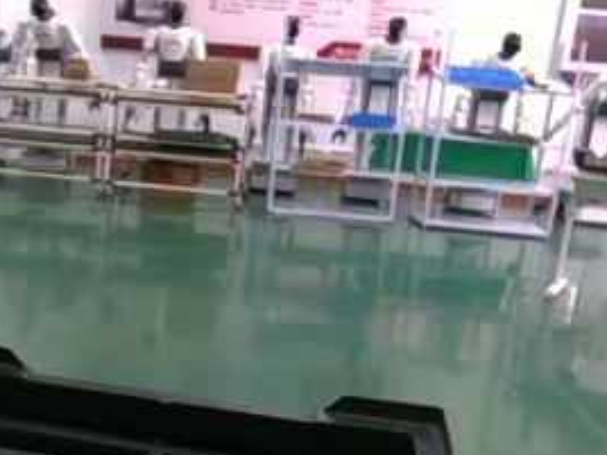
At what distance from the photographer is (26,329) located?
10.675ft

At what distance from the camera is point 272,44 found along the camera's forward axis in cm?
643.7

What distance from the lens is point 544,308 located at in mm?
4438

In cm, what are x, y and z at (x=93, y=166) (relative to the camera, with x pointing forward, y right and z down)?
(619.2, -147.0, -43.5)

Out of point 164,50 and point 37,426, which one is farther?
point 164,50

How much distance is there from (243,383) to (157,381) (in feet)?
0.969

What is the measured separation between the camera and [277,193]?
6101 mm

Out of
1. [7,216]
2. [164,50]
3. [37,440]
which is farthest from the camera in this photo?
[164,50]

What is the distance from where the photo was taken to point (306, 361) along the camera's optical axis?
3.317 m

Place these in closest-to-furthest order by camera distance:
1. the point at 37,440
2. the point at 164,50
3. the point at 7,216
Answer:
the point at 37,440 → the point at 7,216 → the point at 164,50

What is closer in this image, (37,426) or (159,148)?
(37,426)

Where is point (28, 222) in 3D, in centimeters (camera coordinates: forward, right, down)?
(496.9, -157.4, -3.6)

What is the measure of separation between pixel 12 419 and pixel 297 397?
245.4cm

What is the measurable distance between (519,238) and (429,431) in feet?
18.499

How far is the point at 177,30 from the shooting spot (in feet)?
19.296

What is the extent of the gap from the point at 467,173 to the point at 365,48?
1.247 m

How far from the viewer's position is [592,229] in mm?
6671

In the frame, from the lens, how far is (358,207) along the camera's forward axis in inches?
241.67

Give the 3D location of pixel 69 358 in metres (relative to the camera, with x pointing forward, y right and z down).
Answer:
(2.998, -0.812, 0.454)

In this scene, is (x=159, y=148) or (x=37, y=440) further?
(x=159, y=148)

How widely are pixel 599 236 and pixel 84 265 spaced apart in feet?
12.288

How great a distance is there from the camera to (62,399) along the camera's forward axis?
1.812 feet

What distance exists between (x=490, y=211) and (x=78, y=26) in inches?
123.56
